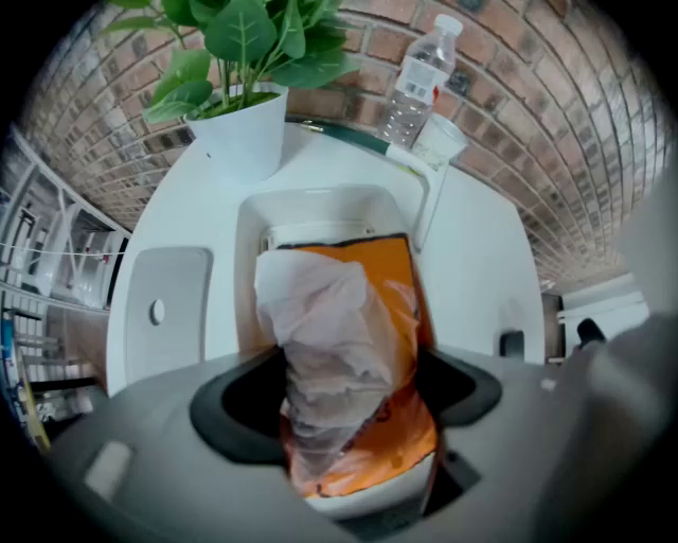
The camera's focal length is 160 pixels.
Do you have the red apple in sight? No.
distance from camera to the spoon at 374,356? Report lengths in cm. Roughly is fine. I can't tell, because I don't see any spoon.
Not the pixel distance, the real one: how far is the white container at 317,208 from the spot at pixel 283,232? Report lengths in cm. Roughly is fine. Around 5 centimetres.
